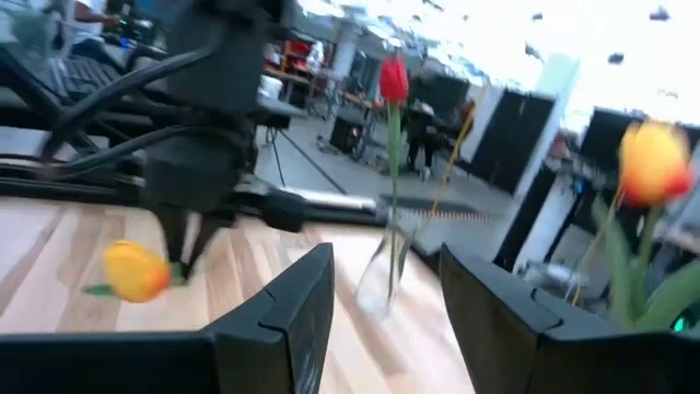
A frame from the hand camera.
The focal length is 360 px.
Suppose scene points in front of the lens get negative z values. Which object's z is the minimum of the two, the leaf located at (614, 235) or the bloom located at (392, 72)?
The bloom.
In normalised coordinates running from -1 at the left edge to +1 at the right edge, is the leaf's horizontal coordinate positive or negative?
Positive.
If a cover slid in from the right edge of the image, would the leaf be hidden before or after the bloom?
Before.
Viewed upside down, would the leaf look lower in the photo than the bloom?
No.
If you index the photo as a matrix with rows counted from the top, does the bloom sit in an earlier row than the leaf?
Yes.
